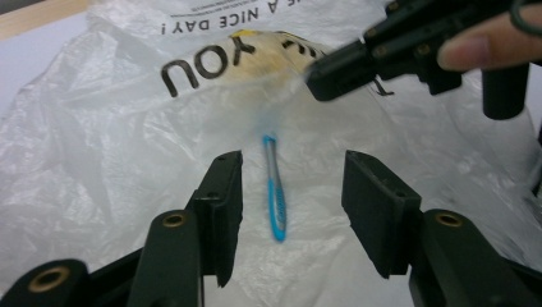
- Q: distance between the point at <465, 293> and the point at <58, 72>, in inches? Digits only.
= 13.8
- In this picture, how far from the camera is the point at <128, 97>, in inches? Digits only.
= 10.4
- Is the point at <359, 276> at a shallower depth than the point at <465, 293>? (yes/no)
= No
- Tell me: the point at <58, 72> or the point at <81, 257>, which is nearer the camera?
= point at <81, 257>
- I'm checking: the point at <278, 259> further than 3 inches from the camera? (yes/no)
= Yes
